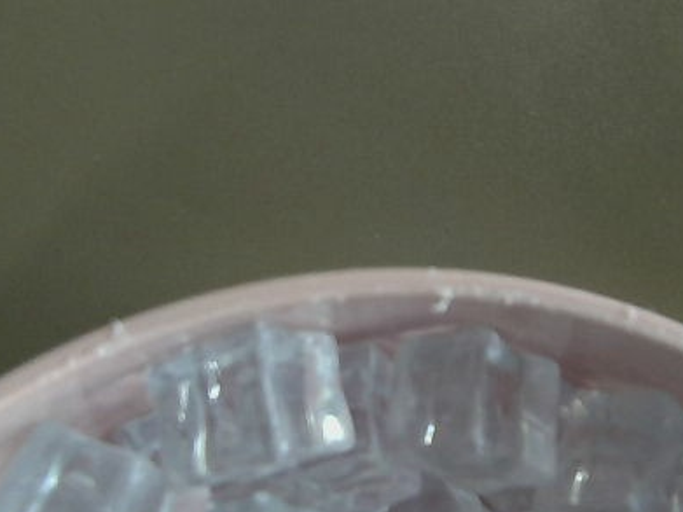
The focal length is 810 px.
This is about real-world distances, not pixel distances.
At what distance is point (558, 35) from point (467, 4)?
1.02 inches

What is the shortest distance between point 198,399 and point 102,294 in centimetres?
9.0

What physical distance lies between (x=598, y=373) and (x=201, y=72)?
0.133m

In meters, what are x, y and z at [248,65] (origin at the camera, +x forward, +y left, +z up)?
(0.213, 0.024, 0.049)

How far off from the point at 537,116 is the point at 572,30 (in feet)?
0.084

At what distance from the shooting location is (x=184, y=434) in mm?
127

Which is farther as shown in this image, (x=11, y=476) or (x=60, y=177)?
(x=60, y=177)

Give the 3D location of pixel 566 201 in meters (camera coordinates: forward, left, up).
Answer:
(0.211, -0.060, 0.014)

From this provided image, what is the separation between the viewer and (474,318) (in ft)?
0.412

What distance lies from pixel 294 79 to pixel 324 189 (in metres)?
0.030

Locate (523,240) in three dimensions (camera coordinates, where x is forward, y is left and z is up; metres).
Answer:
(0.209, -0.048, 0.004)

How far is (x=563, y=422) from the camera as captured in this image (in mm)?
130

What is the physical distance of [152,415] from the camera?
12.8 centimetres

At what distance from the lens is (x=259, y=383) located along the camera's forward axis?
126 millimetres

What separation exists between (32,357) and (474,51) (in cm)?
13.7

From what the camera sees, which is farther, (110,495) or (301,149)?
(301,149)

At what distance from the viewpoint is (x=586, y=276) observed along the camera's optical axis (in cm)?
20.9

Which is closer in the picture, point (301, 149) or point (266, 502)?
point (266, 502)

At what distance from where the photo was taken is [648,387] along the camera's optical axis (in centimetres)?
12.3

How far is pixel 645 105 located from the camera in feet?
0.700

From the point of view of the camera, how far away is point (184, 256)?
208 millimetres
